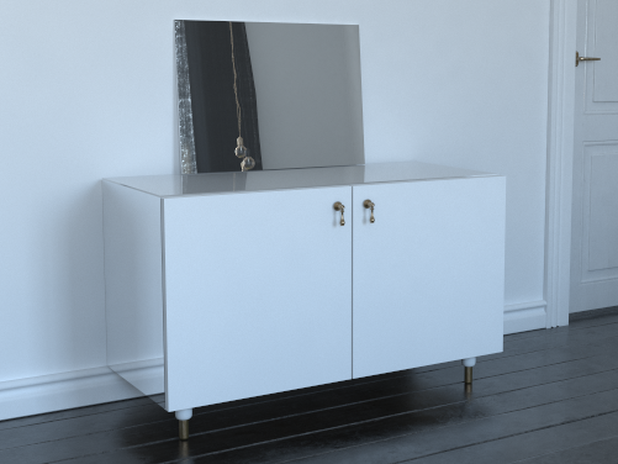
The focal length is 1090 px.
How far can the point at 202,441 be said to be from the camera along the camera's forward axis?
327 centimetres

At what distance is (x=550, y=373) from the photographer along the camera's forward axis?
3861 millimetres

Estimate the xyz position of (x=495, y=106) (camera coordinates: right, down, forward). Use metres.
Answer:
(0.74, -0.50, 4.25)

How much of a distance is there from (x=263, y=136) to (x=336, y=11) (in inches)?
21.0

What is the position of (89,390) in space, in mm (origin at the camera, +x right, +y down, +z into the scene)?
(-699, 508, 3615)

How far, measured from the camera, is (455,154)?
419 cm

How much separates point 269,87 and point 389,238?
2.38ft

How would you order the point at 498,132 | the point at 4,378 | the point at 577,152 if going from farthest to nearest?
1. the point at 577,152
2. the point at 498,132
3. the point at 4,378

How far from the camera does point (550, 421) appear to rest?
335 centimetres

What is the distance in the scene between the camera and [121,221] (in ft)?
11.2

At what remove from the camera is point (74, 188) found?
3.52 metres

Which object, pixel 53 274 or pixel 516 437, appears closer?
pixel 516 437

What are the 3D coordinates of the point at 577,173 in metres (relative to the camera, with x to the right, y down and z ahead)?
(1.15, -0.25, 4.57)

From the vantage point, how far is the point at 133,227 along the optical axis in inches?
130

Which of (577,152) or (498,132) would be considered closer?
(498,132)

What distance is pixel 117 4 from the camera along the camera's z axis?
138 inches

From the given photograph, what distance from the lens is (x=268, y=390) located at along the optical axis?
3.31 meters

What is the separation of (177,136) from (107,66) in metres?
0.32

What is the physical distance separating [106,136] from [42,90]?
0.80 feet

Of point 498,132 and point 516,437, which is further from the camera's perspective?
point 498,132

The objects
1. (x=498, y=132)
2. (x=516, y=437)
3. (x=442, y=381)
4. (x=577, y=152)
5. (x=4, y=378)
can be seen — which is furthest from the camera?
(x=577, y=152)

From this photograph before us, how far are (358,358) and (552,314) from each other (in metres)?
1.37

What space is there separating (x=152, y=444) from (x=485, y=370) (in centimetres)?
128
